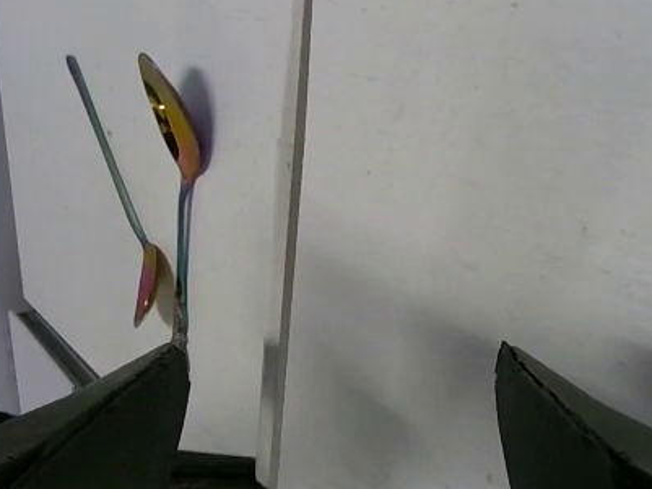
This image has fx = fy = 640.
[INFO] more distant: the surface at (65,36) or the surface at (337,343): The surface at (65,36).
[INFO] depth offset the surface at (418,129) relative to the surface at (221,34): -89 millimetres.
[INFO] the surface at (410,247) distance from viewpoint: 238 millimetres.
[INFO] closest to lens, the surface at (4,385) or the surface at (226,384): The surface at (226,384).
